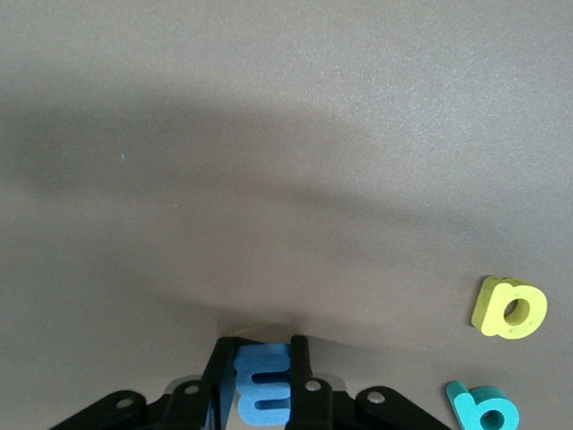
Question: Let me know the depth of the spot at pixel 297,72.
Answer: ~128mm

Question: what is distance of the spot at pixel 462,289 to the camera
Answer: ~150mm

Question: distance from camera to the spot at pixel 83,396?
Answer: ~159mm

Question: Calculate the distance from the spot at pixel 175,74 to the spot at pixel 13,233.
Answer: ~88mm

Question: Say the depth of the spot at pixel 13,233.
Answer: ~140mm

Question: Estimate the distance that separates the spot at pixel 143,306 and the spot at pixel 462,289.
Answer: ~131mm

